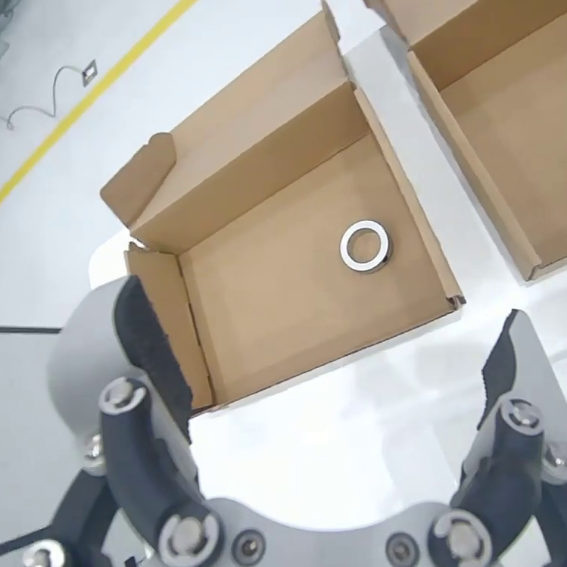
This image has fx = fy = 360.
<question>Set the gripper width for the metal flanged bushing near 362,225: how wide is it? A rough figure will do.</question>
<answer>5 cm</answer>
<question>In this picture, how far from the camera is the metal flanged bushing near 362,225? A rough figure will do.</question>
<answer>36 cm</answer>
